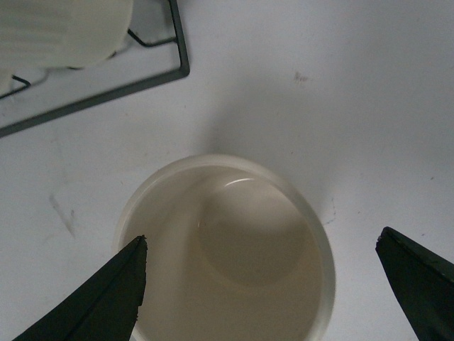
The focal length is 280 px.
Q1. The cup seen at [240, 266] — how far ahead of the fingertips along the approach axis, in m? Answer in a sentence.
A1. Counting only the direction the gripper points, the cup seen at [240, 266] is ahead of the jaw tips by 0.062 metres.

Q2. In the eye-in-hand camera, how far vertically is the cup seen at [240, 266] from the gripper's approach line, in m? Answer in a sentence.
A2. In the tool frame, the up-or-down offset from the tool line to the cup seen at [240, 266] is 0.084 metres down.

